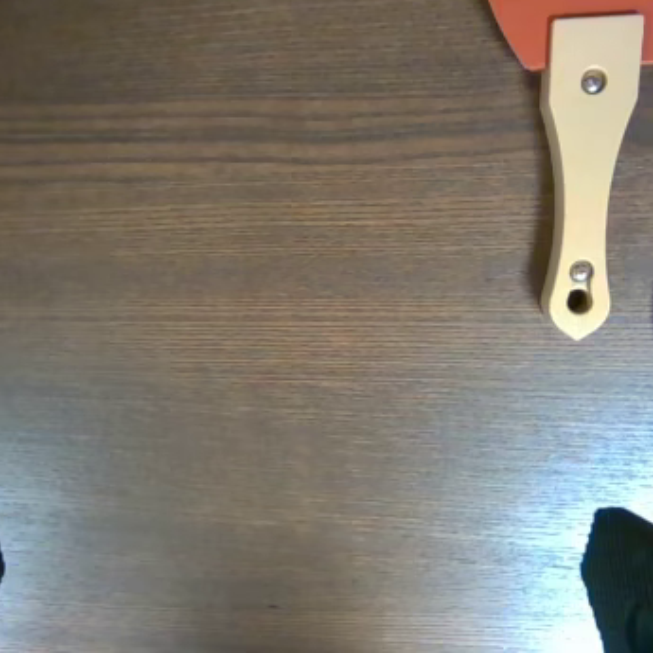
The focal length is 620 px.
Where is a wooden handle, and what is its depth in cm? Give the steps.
Position in the image: (591, 74)
Edges: (564, 332), (597, 18)
Size in pixels = √((597 - 564)² + (332 - 18)²) = 316 px
Real size ≈ 12.7 cm
Distance = focal length × real size / size in pixels = 620 × 12.7 / 316 = 24.9 cm
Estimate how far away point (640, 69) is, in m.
0.26
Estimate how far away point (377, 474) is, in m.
0.30
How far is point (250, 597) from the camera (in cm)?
32.5
